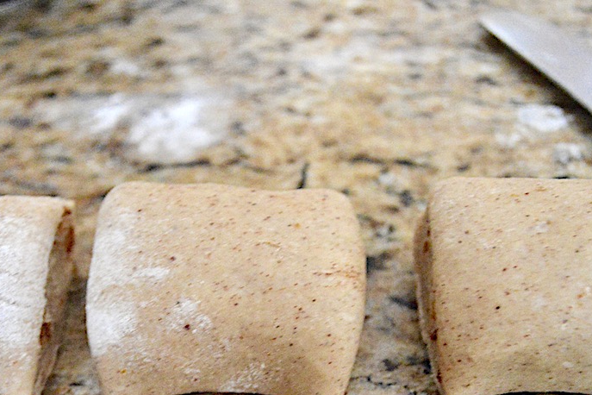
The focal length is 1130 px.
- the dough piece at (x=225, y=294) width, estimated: 6.0 centimetres.
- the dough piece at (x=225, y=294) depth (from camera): 24.3 centimetres.
